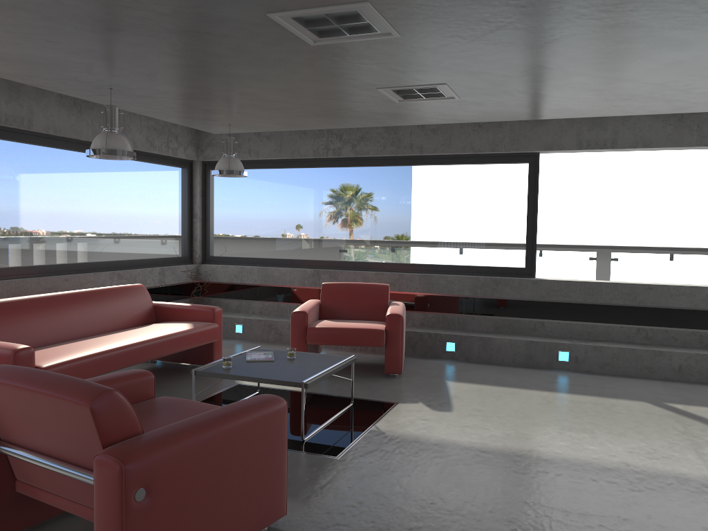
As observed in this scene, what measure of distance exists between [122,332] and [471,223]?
168 inches

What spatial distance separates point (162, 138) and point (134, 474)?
648 centimetres

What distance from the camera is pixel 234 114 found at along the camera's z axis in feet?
20.0

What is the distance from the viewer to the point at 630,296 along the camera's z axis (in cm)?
687

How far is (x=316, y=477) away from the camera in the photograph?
377 centimetres

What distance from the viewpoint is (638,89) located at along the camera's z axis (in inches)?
187

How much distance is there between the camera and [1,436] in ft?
9.34

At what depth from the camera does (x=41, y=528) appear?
308 centimetres

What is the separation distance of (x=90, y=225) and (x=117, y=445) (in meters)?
5.35

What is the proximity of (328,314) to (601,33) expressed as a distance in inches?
174

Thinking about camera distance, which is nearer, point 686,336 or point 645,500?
point 645,500

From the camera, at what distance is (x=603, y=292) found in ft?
22.9

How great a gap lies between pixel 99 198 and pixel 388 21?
202 inches

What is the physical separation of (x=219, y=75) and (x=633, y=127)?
466 cm

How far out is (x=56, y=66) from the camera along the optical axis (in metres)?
4.35

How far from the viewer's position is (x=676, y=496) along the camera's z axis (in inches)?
141

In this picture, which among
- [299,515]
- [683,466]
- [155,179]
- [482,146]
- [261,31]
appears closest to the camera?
[299,515]

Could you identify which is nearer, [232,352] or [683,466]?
[683,466]

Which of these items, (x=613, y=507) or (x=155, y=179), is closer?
(x=613, y=507)

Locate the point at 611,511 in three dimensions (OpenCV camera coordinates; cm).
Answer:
(142, 135, 338)

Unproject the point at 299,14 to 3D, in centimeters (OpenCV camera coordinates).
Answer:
(-29, -131, 322)

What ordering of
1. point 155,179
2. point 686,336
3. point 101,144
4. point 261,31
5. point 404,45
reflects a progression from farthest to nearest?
point 155,179 → point 686,336 → point 101,144 → point 404,45 → point 261,31

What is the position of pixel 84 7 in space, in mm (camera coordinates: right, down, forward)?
(-1385, -1324, 3144)
